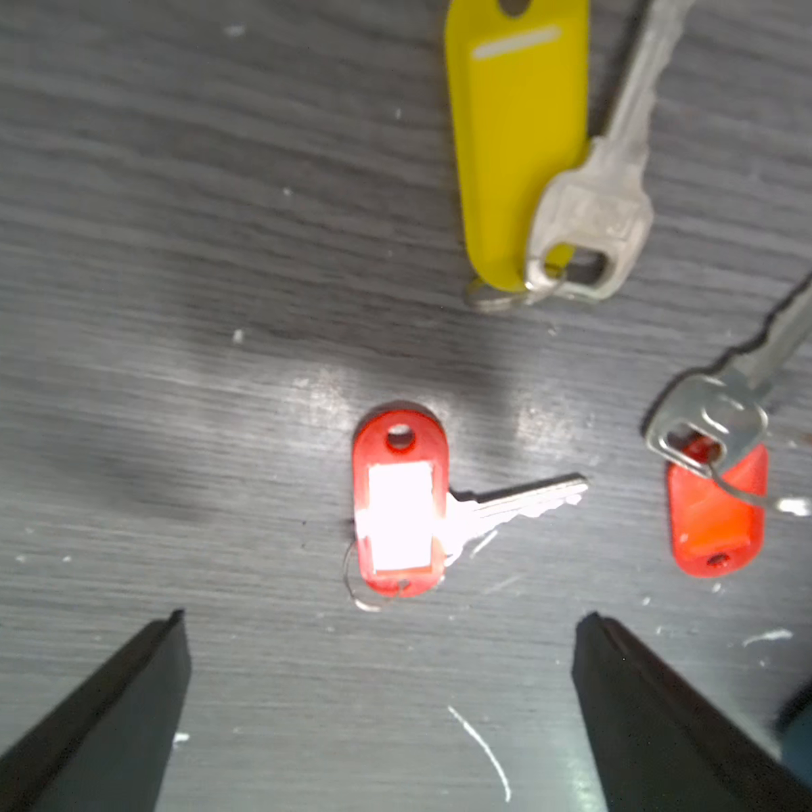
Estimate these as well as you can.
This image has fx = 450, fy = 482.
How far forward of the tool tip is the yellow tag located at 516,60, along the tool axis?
Approximately 2 cm.
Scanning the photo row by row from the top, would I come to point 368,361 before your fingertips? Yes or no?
Yes.
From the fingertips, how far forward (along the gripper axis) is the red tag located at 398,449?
It's 2 cm.
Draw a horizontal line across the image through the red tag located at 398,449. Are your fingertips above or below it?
The fingertips appear below the red tag located at 398,449 in the image.
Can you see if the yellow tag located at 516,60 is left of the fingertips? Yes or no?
no
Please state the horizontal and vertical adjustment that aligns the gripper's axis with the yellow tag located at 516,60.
It's 2 cm right and 10 cm up in the gripper's frame.
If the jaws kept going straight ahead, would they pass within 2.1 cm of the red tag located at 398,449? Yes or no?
no
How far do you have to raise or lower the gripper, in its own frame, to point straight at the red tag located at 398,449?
For the arm to point straight at the red tag located at 398,449, its up/down shift in the gripper's frame is 3 cm up.
